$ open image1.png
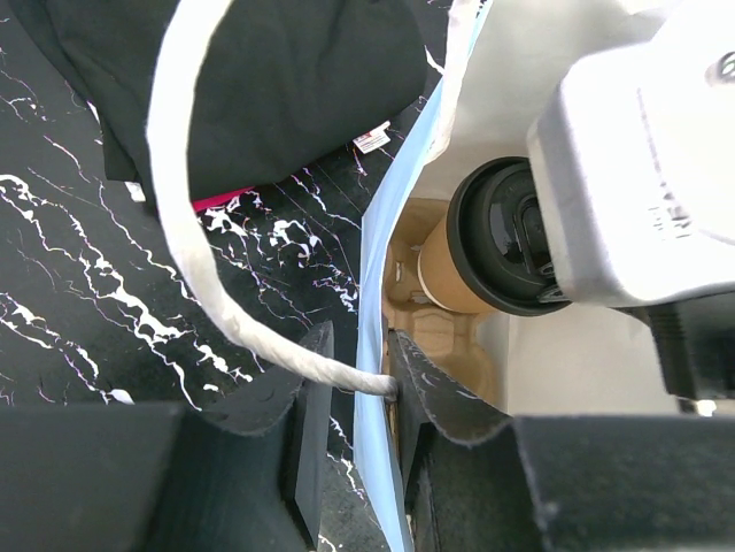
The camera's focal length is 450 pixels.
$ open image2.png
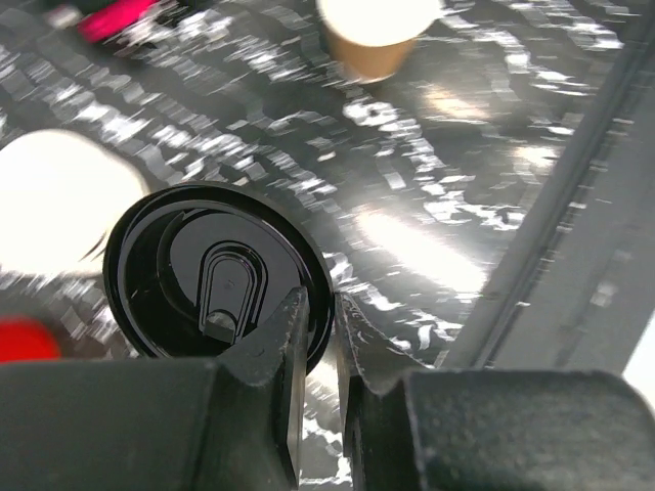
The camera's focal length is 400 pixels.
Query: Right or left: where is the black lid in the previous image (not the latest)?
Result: right
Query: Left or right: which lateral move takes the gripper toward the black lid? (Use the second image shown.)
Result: left
